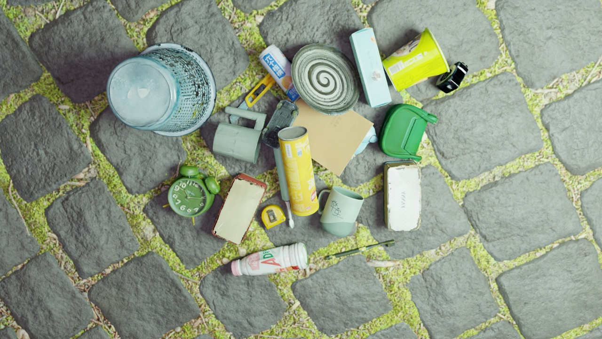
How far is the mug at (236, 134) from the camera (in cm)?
104.4
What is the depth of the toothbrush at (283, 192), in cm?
109.3
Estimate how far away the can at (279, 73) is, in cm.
100.1
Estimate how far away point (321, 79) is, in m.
0.983
